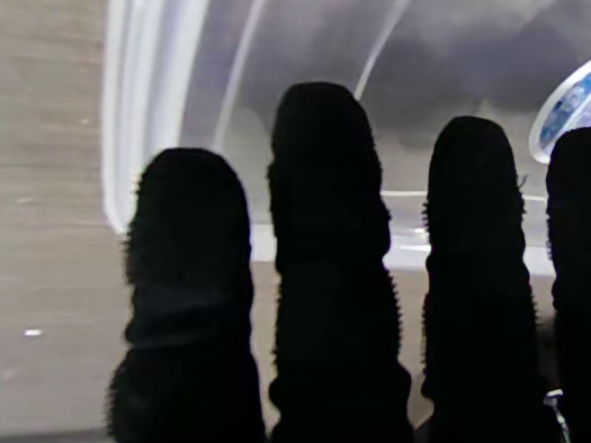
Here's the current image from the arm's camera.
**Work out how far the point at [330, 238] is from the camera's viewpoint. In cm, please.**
10.1

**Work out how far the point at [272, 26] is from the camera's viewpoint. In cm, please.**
11.6

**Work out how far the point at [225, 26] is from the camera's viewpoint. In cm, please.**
11.5

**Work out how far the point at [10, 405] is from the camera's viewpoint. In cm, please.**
22.1

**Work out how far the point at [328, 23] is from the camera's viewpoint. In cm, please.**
11.6

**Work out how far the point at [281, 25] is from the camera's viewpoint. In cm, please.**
11.5

